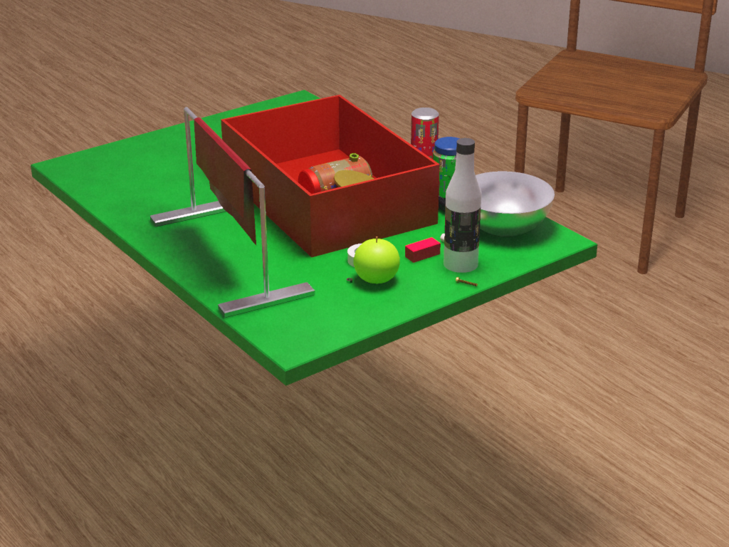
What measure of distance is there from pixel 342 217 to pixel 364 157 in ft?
1.09

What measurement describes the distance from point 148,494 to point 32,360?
633mm

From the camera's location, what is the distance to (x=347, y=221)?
2.25m

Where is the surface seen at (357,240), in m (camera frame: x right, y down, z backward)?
(-0.013, -0.059, -2.277)

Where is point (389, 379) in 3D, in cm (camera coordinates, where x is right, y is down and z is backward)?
(6.1, 25.7, -311.2)

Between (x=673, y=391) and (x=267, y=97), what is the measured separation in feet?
7.07

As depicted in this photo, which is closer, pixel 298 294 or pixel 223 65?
pixel 298 294

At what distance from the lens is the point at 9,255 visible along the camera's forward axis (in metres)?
3.65

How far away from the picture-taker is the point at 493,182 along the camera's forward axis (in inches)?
93.89

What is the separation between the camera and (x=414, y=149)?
2.35 metres

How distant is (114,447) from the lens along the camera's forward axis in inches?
113.38

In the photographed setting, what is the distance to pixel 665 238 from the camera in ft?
12.25

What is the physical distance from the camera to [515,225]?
7.388 ft

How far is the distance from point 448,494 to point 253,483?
1.377 feet

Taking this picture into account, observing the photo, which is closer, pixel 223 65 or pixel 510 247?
pixel 510 247

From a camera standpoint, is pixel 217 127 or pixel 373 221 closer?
pixel 373 221

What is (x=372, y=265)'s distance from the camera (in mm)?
2121

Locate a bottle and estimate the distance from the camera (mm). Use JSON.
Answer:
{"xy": [463, 212], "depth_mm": 2140}
